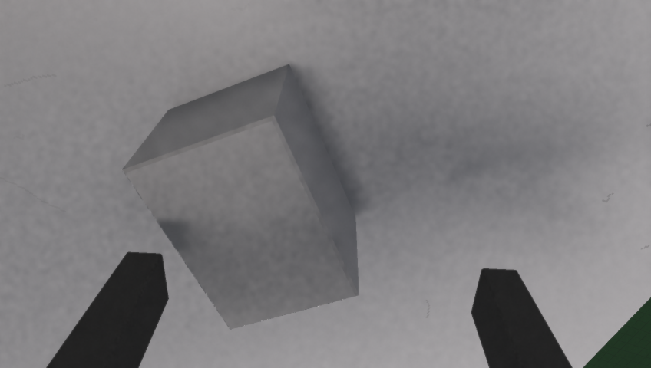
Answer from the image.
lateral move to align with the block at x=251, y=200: left 0.6 in
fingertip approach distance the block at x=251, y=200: 0.6 in
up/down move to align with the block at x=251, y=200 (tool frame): up 0.5 in
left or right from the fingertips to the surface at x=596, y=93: right
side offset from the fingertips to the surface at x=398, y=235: right 0.9 in
